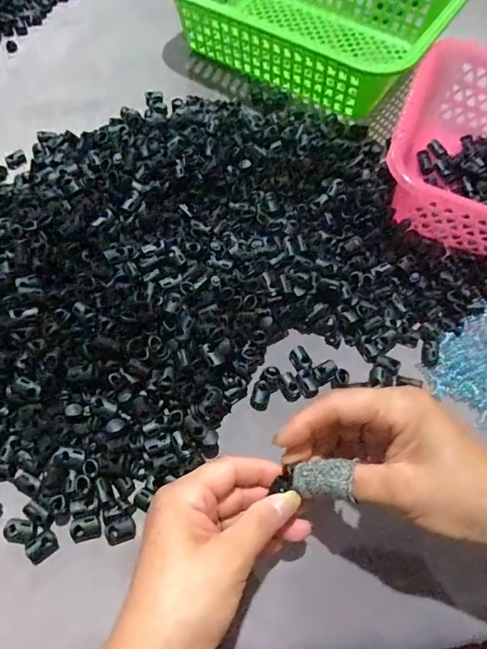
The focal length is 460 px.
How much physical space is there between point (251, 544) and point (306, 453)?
0.222 ft

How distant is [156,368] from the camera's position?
13.38 inches

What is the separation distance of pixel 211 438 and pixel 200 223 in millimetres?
202

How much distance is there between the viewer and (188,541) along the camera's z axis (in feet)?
0.778

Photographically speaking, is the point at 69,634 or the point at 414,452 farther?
the point at 69,634

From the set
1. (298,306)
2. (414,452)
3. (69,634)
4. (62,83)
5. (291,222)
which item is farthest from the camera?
(62,83)

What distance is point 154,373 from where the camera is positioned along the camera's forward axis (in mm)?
341

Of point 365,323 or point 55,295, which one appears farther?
point 365,323

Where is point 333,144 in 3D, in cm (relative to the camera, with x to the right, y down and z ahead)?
(8.7, -17.3, 45.3)

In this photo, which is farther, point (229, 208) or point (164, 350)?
point (229, 208)

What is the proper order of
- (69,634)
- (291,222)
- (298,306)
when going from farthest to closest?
(291,222) → (298,306) → (69,634)

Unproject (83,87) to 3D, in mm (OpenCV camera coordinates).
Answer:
(-184, -272, 525)

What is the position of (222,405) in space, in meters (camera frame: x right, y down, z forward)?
(-0.016, 0.063, 0.352)

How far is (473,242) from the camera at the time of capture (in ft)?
1.422

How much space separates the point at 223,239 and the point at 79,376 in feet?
0.606

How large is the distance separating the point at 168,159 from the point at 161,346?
0.598ft

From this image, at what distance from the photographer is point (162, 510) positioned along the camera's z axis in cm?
24.2

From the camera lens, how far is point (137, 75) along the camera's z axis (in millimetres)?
540

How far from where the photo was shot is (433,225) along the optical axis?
0.430 m

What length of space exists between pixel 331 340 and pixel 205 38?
393 mm

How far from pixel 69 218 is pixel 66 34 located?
36.3cm

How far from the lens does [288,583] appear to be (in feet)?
1.011

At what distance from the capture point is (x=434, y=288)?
421 millimetres
